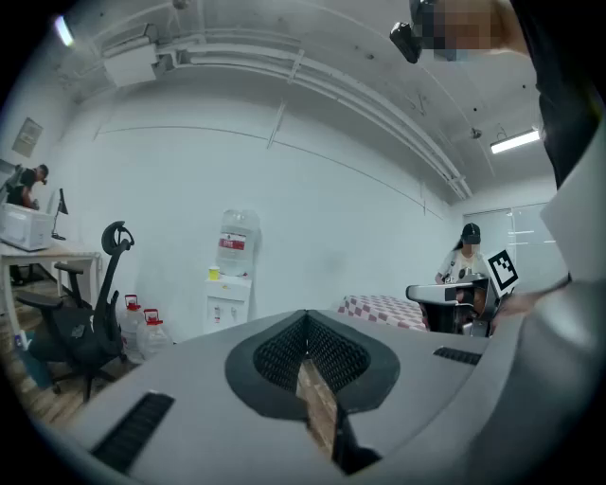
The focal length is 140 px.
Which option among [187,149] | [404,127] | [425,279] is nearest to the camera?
[187,149]

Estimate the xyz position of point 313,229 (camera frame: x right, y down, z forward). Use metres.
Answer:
(0.094, -0.115, 1.336)

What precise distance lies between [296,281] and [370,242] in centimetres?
93.8

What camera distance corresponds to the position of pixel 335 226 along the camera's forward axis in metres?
1.408

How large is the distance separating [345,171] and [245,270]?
56.22 inches

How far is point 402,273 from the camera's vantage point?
1.712m

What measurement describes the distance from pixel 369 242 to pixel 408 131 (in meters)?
1.545

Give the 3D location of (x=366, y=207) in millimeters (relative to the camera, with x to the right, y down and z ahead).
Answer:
(728, -394, 1550)

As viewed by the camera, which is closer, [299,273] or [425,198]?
[299,273]

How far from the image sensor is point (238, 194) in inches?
45.03

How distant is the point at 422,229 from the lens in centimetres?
192.7

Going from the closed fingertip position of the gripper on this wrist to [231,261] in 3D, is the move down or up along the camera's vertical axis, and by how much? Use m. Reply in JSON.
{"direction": "down", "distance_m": 0.081}

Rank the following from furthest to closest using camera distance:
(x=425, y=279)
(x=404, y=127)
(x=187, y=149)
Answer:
(x=425, y=279) > (x=404, y=127) > (x=187, y=149)

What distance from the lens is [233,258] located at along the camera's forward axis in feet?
2.934

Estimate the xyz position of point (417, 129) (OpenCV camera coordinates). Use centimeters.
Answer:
(138.1, -137.8, 119.3)

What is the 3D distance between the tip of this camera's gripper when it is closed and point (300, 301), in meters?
1.260

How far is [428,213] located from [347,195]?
5.901 feet

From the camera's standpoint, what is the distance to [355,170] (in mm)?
1535

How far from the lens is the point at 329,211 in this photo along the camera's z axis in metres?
1.396

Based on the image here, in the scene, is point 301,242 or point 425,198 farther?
point 425,198

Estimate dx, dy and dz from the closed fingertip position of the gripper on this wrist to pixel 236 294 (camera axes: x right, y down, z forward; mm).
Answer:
(-440, 281, 725)

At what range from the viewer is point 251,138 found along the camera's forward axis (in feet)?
3.889

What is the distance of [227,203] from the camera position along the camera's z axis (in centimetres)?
111.6

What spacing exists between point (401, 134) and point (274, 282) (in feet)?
7.530

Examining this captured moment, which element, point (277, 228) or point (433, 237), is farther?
point (433, 237)

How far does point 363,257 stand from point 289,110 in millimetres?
1903

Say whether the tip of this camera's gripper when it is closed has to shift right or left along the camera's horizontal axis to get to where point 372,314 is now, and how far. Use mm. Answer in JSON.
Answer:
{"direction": "right", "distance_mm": 508}
